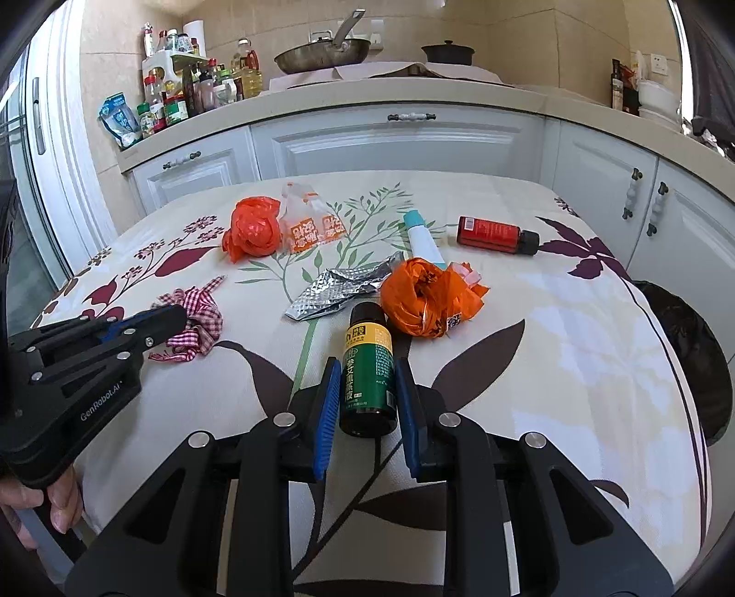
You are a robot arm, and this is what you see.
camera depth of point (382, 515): 8.4 cm
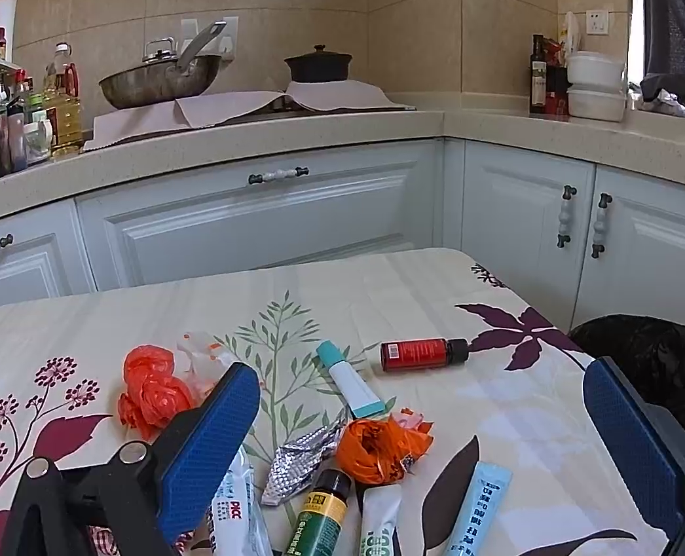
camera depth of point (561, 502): 18.3 cm
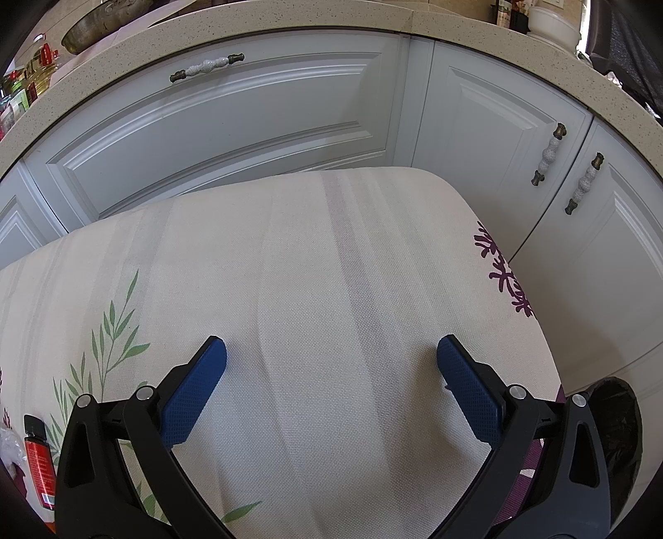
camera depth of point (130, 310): 11.8 cm
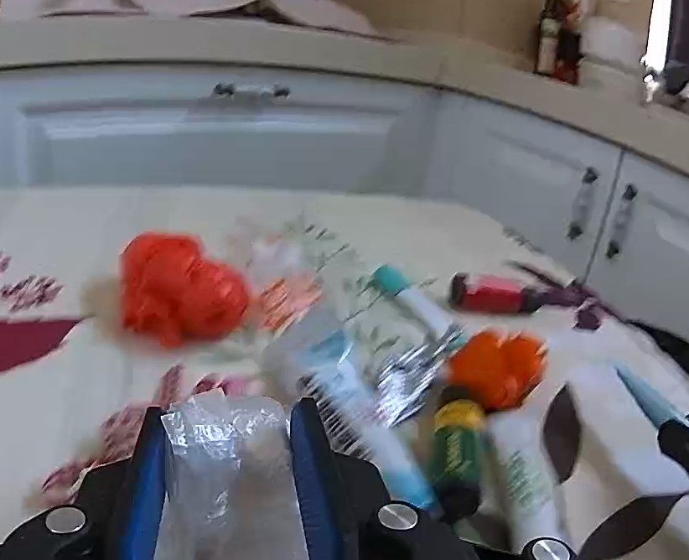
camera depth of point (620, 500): 21.1 cm
